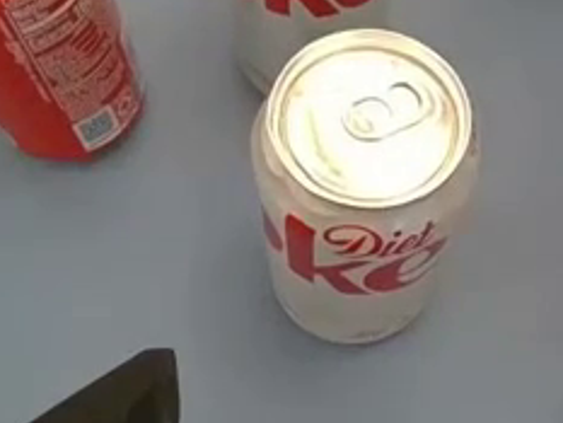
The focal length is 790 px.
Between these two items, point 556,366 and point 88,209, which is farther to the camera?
point 88,209

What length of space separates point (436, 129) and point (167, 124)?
172mm

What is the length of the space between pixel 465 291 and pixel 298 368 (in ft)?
0.244

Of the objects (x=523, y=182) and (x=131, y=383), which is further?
(x=523, y=182)

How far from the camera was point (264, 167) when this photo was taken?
216mm

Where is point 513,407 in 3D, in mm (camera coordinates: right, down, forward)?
(90, 76, 291)

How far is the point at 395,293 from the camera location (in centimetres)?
25.1

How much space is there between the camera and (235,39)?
1.111 feet

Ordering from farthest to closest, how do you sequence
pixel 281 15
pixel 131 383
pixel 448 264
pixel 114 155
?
1. pixel 114 155
2. pixel 448 264
3. pixel 281 15
4. pixel 131 383

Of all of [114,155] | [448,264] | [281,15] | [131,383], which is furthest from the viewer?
[114,155]

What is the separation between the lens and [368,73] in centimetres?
21.5

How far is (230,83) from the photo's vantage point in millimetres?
361

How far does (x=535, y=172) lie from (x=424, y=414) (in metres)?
0.118

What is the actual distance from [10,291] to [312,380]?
5.01 inches

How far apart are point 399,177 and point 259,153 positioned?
0.040m

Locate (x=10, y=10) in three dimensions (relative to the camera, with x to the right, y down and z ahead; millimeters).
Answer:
(-84, -62, 258)

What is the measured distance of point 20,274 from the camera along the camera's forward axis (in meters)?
0.327

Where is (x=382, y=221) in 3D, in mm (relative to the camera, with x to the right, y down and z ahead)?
(27, 3, 204)

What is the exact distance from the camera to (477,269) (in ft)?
1.038

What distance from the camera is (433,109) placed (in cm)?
21.0

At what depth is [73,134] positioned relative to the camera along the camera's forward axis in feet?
1.058

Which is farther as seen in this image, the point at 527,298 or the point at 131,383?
the point at 527,298
